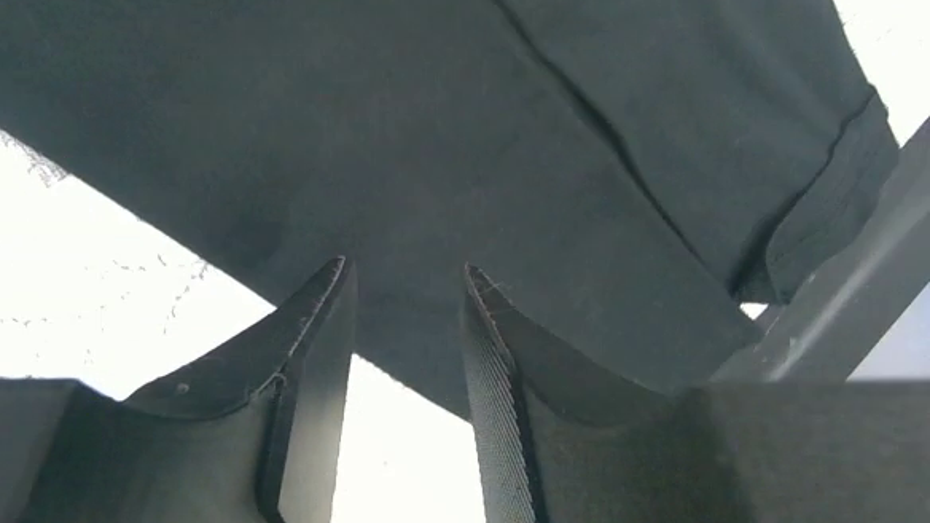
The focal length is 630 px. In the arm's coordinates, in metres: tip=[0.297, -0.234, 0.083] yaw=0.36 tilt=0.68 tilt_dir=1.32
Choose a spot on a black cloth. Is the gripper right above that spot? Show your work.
Black cloth: at (535, 48)
Spot straight below the gripper: (317, 194)
Error right in the picture: about 0.082 m
Error up in the picture: about 0.045 m
Picture right, in the arm's axes = (cos(yaw), sin(yaw)) = (cos(0.36), sin(0.36)) = (0.936, 0.352)
Picture up, in the arm's axes = (-sin(yaw), cos(yaw)) = (-0.352, 0.936)
Move = error right * picture right + error up * picture up = 0.082 * (0.936, 0.352) + 0.045 * (-0.352, 0.936) = (0.061, 0.071) m
Goal = tip + move = (0.297, -0.234) + (0.061, 0.071) = (0.358, -0.163) m
Length of the move = sqrt(0.061^2 + 0.071^2) = 0.094 m
Lined up (within 0.02 m)? 0.094 >= 0.02, so no
